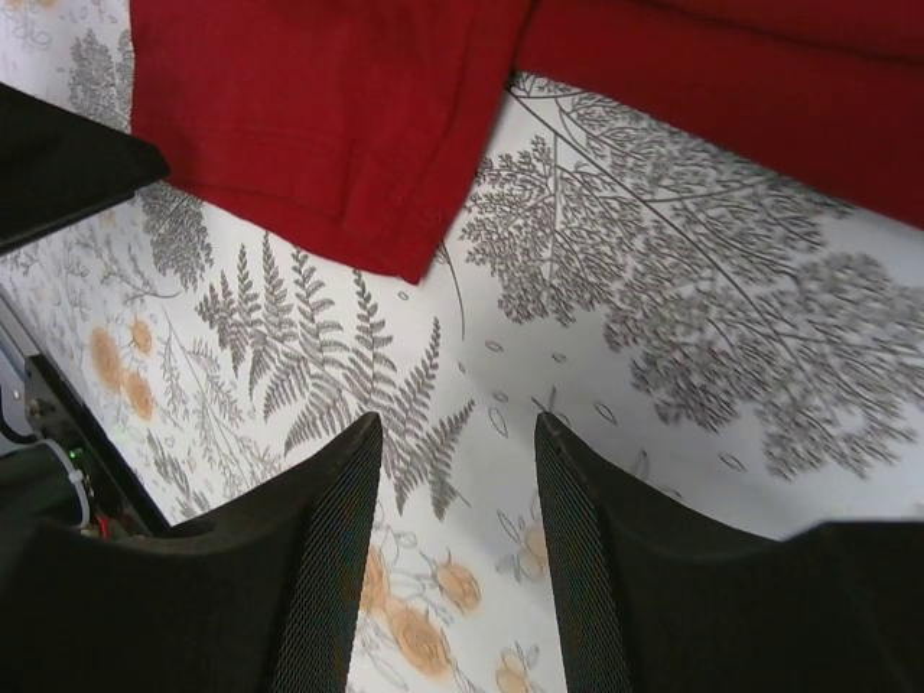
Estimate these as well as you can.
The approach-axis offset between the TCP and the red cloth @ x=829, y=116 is 0.020 metres.
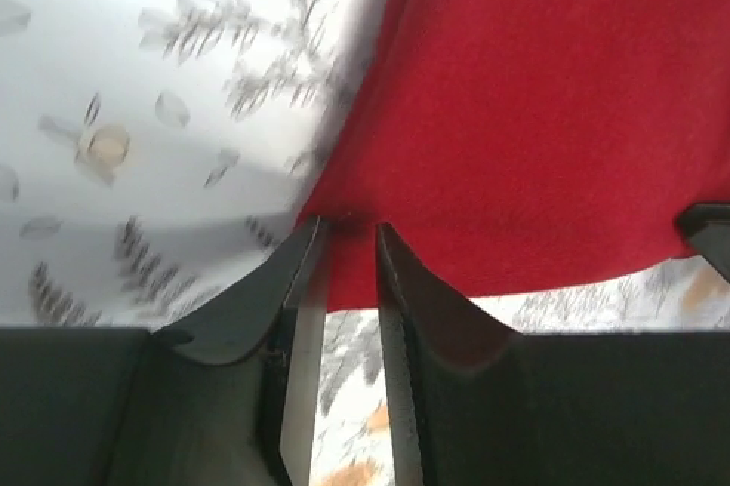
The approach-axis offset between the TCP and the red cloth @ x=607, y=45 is 0.056 metres.
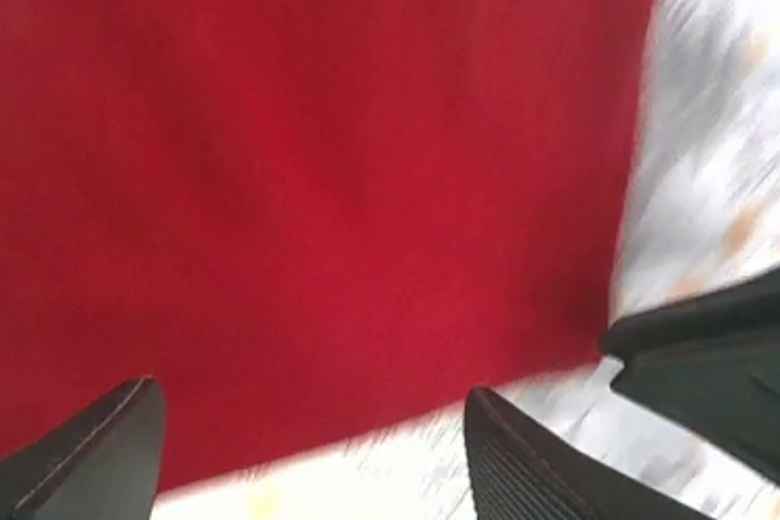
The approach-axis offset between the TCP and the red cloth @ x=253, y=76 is 0.082 metres.
